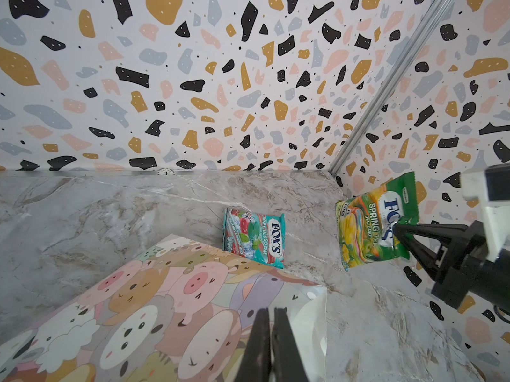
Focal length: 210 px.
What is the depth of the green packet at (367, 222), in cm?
32.4
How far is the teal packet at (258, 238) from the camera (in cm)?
48.2
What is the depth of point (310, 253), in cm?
54.2
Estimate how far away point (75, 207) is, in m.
0.410
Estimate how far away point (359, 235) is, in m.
0.354
